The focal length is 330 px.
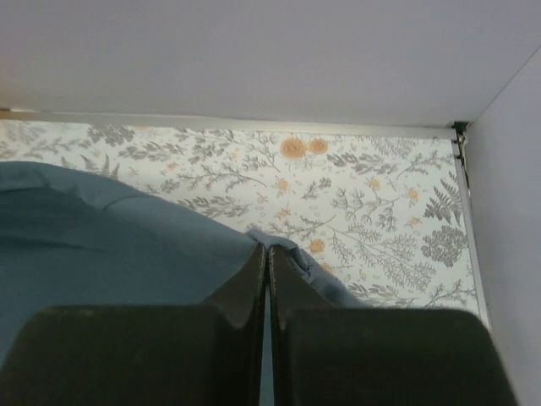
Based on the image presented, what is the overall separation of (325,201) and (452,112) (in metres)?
0.258

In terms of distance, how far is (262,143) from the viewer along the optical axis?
1.751ft

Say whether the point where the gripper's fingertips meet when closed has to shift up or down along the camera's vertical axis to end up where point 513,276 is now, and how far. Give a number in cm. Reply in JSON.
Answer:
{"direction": "down", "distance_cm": 7.0}

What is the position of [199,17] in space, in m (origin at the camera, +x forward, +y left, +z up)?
(0.405, 0.087, 0.233)

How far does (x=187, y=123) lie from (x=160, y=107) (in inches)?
2.19

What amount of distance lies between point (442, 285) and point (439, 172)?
0.173 metres

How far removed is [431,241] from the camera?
1.520 feet

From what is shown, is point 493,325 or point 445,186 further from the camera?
point 445,186

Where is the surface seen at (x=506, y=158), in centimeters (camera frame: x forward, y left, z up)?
(45.3, -32.5, 6.6)

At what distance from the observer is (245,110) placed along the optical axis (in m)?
0.553

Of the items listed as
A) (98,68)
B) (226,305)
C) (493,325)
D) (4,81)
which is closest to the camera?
(226,305)

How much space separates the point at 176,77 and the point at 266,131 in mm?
160

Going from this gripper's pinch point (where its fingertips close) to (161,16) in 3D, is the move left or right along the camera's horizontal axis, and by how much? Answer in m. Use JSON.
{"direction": "left", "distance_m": 0.135}

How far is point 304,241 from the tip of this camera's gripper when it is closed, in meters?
0.323

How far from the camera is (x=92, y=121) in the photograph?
1.834ft

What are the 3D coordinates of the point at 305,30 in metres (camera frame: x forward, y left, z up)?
(0.412, -0.043, 0.221)

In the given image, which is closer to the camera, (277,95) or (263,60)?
(263,60)

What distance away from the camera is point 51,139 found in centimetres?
54.5

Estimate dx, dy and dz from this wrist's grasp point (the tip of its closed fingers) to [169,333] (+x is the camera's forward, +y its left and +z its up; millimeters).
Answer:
(-117, 9, 7)

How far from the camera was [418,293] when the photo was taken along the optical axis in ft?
1.429

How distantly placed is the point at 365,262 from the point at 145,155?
1.224ft

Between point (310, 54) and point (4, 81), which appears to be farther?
point (4, 81)

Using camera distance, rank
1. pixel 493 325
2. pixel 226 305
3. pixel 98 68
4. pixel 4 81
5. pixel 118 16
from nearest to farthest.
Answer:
pixel 226 305 < pixel 118 16 < pixel 493 325 < pixel 98 68 < pixel 4 81

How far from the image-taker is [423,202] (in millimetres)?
487

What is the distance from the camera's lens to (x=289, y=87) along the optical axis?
0.500 meters

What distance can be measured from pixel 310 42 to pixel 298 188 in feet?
0.651

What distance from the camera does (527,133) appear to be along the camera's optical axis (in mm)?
420
